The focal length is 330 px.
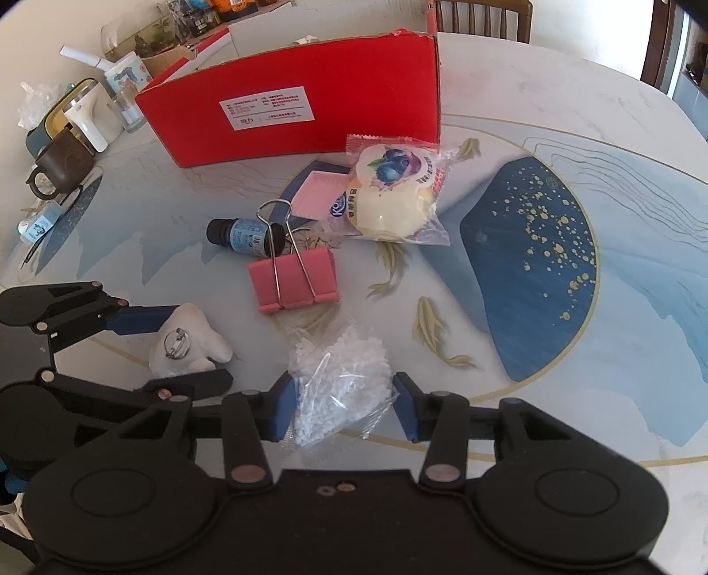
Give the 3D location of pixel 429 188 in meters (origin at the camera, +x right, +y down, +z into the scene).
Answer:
(0.048, -0.065, 0.177)

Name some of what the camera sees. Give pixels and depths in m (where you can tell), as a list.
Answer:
- small dark bottle (245, 234): 0.206 m
- white dispenser (88, 117)
- wrapped blueberry cake (391, 197): 0.173 m
- pink binder clip (294, 276): 0.186 m
- pink square card (316, 192): 0.233 m
- open red box (301, 106): 0.220 m

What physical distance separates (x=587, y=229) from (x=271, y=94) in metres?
0.25

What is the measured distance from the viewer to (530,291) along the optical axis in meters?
0.17

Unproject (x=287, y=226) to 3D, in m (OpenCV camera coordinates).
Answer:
(-0.042, -0.054, 0.230)

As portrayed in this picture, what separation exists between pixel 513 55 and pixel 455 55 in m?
0.09

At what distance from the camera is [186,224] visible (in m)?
0.26

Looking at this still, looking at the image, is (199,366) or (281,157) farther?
(281,157)

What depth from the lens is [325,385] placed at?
12.5 centimetres

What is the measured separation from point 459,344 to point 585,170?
198 millimetres

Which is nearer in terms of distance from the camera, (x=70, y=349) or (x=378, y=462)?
(x=378, y=462)

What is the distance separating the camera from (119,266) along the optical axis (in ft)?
0.86

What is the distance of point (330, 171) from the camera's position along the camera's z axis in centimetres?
25.2

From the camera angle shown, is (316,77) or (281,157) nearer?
(316,77)

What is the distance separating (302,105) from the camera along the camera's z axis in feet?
0.72

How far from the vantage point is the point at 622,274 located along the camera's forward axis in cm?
16.3

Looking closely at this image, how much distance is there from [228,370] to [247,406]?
11.4cm

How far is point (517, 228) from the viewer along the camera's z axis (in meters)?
0.19
